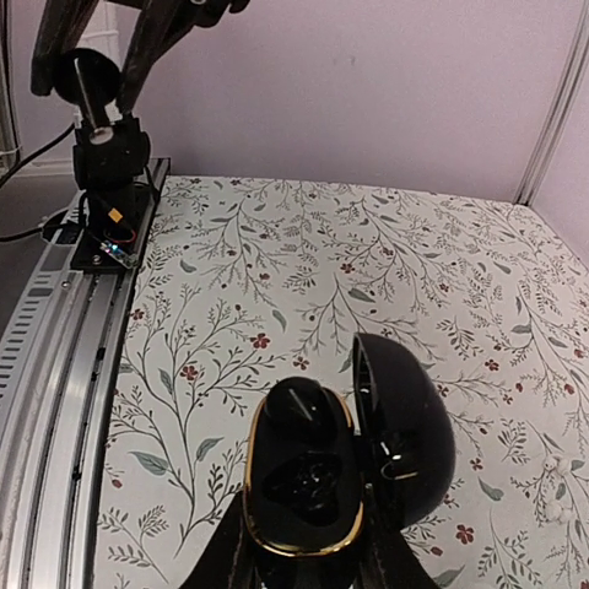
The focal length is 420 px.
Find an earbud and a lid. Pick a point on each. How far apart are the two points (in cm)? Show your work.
Earbud: at (297, 410), depth ~ 8.7 cm
Lid: at (406, 438), depth ~ 7.1 cm
Offset in the image plane ~ 2.0 cm
Depth offset = 8.7 - 7.1 = 1.6 cm
Total distance = sqrt(offset in the image plane**2 + depth offset**2) = sqrt(2.0**2 + 1.6**2) = 2.6 cm
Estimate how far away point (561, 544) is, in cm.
26.5
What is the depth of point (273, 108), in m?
0.649
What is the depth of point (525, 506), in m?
0.294
